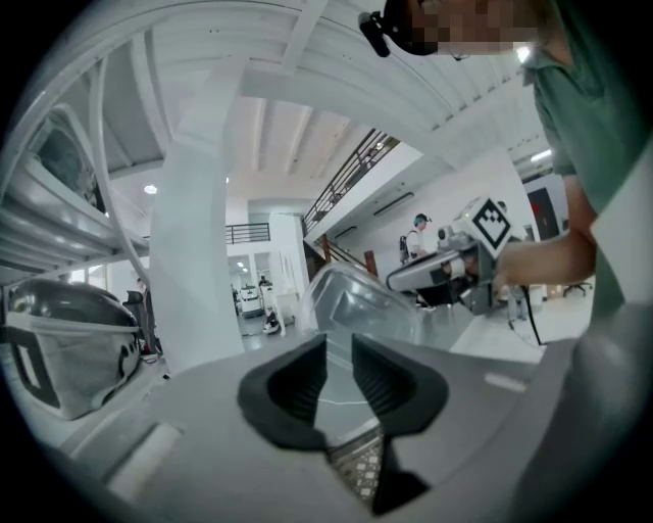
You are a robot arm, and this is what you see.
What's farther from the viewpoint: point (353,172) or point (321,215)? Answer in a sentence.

I'd go with point (321,215).

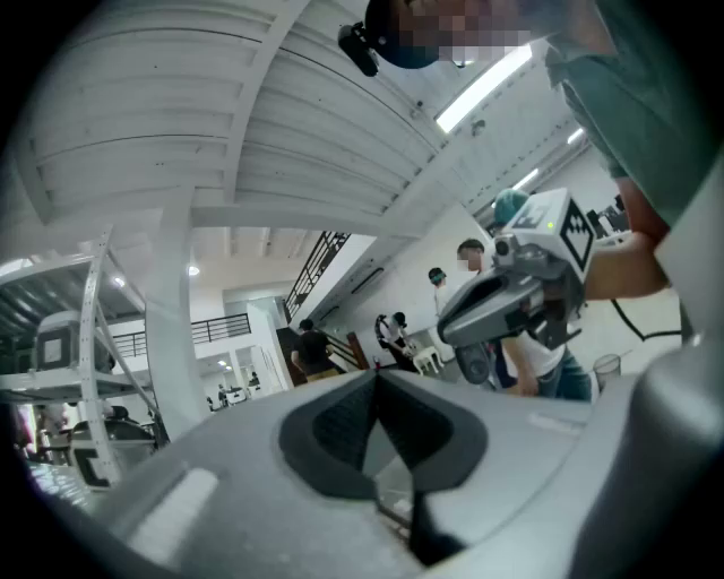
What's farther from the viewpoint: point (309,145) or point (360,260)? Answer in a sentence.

I'd go with point (360,260).

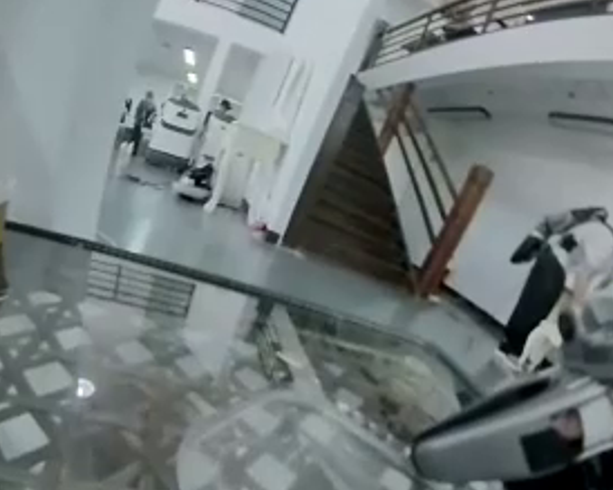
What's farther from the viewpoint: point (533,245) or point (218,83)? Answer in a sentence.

I'd go with point (218,83).

